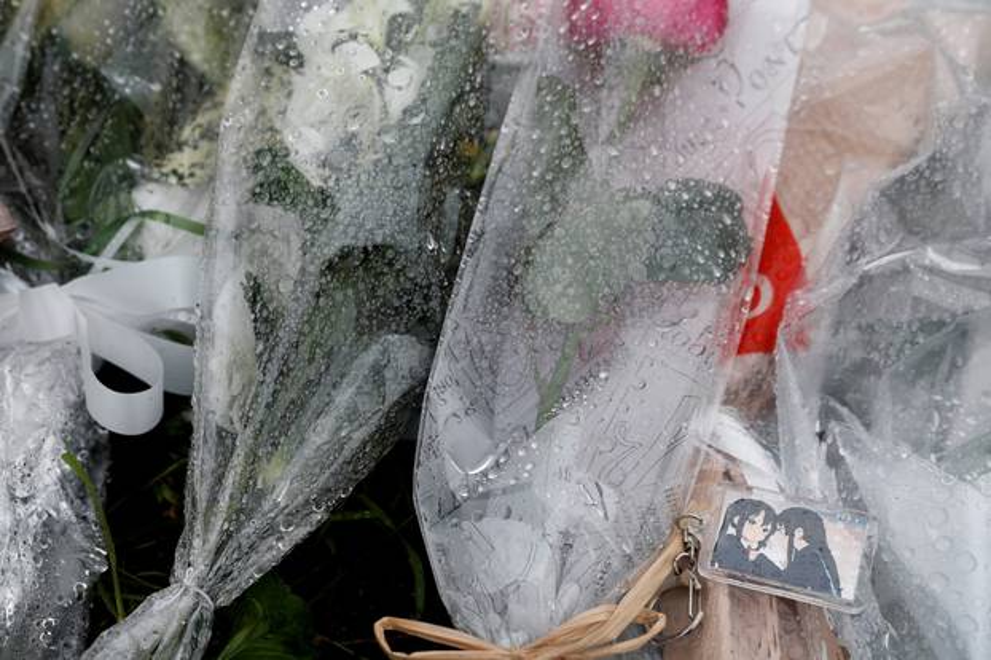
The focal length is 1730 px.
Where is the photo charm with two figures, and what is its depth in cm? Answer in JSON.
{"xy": [791, 549], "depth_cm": 54.0}
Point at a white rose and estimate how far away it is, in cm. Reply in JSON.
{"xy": [333, 110], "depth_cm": 57.8}
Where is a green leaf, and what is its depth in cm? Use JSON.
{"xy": [633, 246], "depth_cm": 56.4}
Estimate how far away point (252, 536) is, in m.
0.55
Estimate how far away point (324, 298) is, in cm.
56.9
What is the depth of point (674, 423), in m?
0.56
